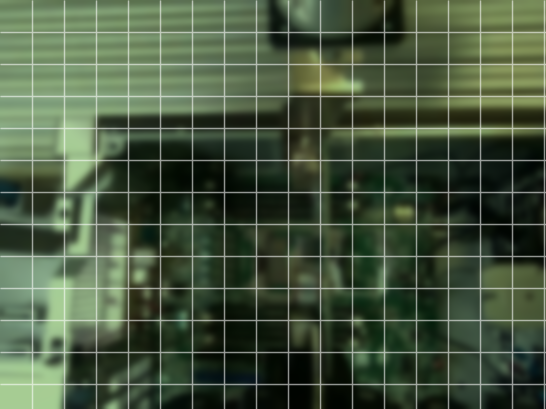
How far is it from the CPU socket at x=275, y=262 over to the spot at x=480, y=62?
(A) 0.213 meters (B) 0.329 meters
(B) 0.329 meters
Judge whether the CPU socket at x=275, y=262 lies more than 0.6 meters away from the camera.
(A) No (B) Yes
(A) No
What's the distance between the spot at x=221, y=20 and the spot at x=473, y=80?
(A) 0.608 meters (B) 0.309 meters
(B) 0.309 meters
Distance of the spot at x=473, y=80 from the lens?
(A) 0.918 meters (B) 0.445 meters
(B) 0.445 meters
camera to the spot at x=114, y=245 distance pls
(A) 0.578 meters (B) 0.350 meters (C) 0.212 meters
(B) 0.350 meters
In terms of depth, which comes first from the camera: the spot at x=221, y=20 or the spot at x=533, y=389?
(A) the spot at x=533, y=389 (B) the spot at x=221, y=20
(A) the spot at x=533, y=389
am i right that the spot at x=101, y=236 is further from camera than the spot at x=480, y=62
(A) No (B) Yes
(A) No
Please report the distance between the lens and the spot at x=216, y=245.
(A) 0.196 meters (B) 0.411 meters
(B) 0.411 meters
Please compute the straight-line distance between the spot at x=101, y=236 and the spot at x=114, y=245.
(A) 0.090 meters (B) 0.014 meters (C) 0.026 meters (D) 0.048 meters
(C) 0.026 meters
